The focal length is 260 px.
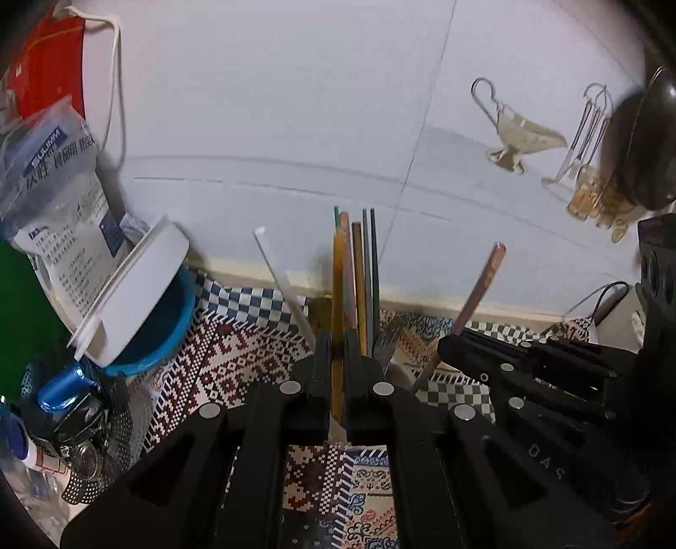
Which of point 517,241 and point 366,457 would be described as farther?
point 517,241

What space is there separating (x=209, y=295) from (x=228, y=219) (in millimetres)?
113

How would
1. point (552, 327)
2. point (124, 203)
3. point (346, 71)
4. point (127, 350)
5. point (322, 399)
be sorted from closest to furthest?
point (322, 399) → point (346, 71) → point (127, 350) → point (124, 203) → point (552, 327)

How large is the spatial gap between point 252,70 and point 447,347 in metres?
0.264

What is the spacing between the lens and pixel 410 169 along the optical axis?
0.763 ft

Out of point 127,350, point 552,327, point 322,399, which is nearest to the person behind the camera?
point 322,399

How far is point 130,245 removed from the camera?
0.241 metres

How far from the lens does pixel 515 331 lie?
1.232 feet

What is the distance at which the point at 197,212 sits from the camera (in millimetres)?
287

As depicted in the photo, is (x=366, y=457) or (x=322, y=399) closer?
(x=322, y=399)

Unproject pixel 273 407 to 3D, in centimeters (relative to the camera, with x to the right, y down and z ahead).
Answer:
(-1.9, 4.0, 7.0)

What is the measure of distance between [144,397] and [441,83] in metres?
0.452

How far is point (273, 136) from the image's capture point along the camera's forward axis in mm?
218

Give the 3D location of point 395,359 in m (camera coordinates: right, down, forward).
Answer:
(0.077, 0.114, 0.330)

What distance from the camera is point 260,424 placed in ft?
0.203

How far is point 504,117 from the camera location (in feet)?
0.576

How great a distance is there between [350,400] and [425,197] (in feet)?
0.752

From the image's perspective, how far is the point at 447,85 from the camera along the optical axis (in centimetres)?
16.7

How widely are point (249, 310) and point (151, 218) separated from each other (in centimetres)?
19.7

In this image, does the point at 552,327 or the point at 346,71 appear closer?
the point at 346,71

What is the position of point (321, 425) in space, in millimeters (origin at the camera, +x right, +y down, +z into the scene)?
(-5, 46, 69)

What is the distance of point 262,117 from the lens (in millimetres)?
204

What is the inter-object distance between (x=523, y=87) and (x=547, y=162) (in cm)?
9.0
